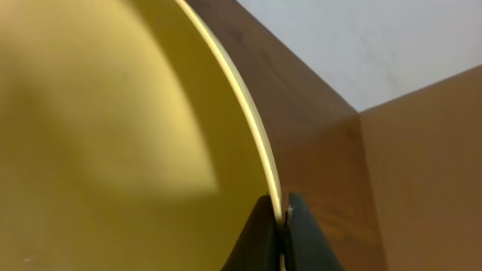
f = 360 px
Would the hand remain short of the yellow plate seen at (65,115) following a 8 centimetres forward move along its axis?
Answer:
no
If the gripper were to line up with the yellow plate seen at (65,115), would it shift left or right? Answer in a sentence.
Answer:
It's left for the yellow plate seen at (65,115).
For the gripper to line up with the yellow plate seen at (65,115), what vertical move in the gripper's frame is needed? No need to be exact. Answer in a sentence.
Answer:
Jog 1 centimetre up.
